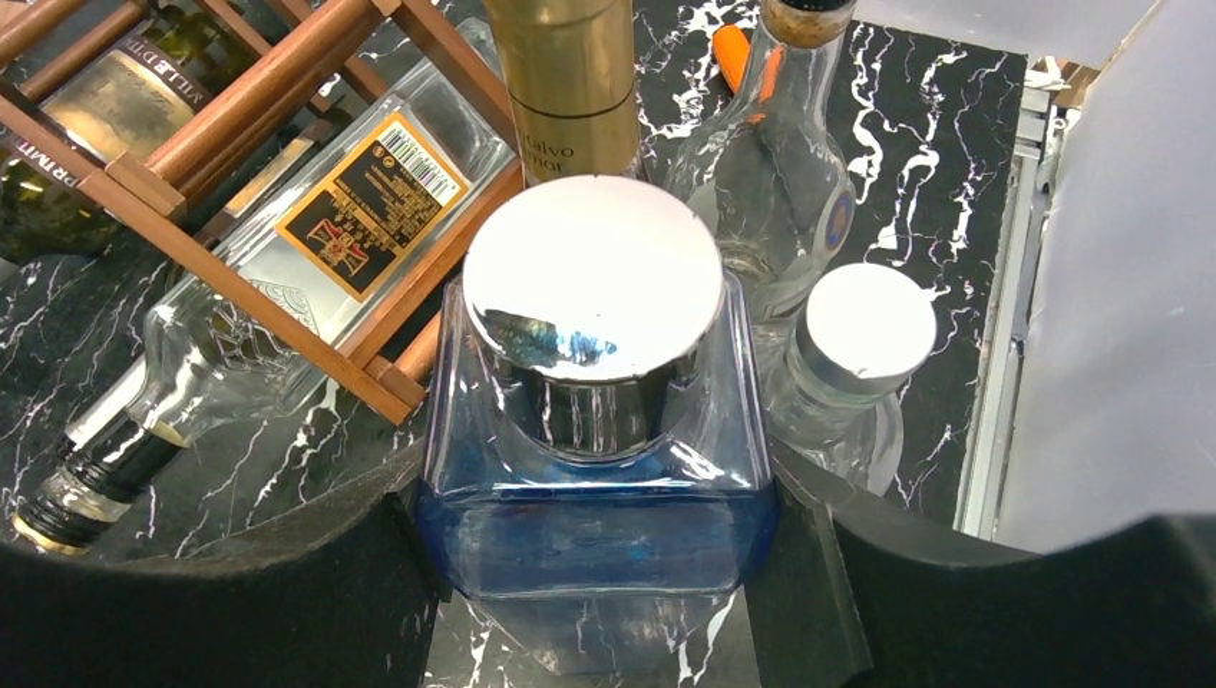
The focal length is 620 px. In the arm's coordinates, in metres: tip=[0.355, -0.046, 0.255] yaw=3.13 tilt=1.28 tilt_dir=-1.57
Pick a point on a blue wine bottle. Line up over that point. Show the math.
Blue wine bottle: pixel (588, 502)
Going straight down, the gripper lands at: (601, 429)
Offset right in the picture: about 0.000 m
Offset up in the picture: about -0.025 m
Picture right, in the arm's axes = (cos(yaw), sin(yaw)) = (cos(3.13), sin(3.13)) = (-1.000, 0.012)
Picture up, in the arm's axes = (-sin(yaw), cos(yaw)) = (-0.012, -1.000)
Move = offset right * picture right + offset up * picture up = 0.000 * (-1.000, 0.012) + (-0.025) * (-0.012, -1.000) = (0.000, 0.025) m
Goal = tip + move = (0.355, -0.046) + (0.000, 0.025) = (0.355, -0.021) m
Distance to move = sqrt(0.000^2 + 0.025^2) = 0.025 m
Lined up before the move (within 0.02 m)? 0.025 >= 0.02, so no
